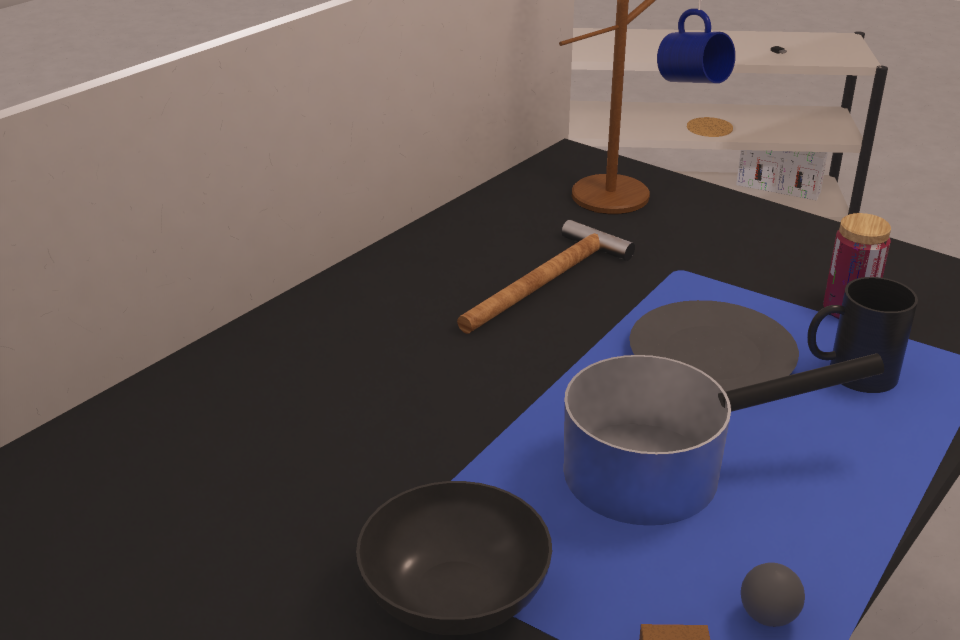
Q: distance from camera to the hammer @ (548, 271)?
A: 153cm
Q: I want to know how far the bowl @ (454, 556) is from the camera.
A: 110cm
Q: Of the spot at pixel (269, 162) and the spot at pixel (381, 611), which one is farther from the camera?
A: the spot at pixel (269, 162)
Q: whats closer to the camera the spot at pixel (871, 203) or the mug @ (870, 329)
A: the mug @ (870, 329)
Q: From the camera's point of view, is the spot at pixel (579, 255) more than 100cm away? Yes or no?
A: yes
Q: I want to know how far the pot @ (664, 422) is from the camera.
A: 126cm
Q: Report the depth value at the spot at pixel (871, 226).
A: 141cm
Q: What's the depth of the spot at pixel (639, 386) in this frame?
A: 125cm
